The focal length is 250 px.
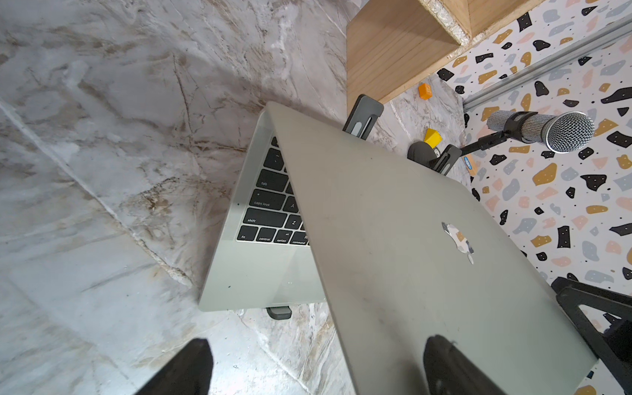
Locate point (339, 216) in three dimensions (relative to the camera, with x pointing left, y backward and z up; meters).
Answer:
(-0.013, -0.138, -0.010)

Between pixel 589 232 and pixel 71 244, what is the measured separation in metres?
0.930

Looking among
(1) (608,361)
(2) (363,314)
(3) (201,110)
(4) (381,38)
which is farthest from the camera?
(4) (381,38)

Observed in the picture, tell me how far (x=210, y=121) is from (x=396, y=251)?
0.896ft

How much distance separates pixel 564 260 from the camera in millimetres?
600

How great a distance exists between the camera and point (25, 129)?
0.223 metres

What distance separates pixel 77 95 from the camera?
248 millimetres

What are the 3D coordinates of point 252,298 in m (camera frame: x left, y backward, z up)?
(0.074, -0.288, -0.110)

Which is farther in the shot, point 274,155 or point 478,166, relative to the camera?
point 478,166

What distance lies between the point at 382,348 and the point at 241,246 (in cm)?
18.0

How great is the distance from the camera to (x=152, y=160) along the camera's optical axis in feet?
0.897

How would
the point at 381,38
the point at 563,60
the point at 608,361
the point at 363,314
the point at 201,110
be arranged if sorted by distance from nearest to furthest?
the point at 363,314
the point at 608,361
the point at 201,110
the point at 381,38
the point at 563,60

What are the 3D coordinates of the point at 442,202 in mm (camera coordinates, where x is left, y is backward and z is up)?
(-129, -253, -6)

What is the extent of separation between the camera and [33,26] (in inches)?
9.44

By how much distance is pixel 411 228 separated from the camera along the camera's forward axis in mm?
178

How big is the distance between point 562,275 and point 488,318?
26.38 inches

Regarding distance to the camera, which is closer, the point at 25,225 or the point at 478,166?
the point at 25,225

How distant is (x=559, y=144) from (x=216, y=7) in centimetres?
49.8

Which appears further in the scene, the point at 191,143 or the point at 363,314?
the point at 191,143

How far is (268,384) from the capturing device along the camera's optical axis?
0.297 metres

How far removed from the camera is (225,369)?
10.79 inches

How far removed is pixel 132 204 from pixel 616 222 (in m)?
0.903

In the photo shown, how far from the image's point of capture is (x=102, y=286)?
230 mm
